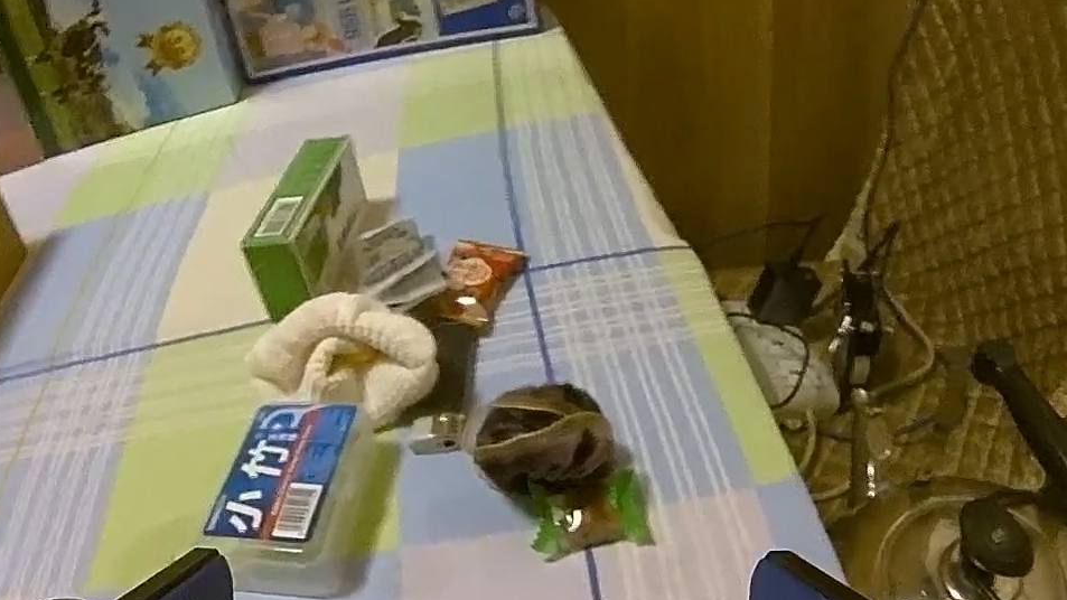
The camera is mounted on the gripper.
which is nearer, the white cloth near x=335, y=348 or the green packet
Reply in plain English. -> The green packet is closest.
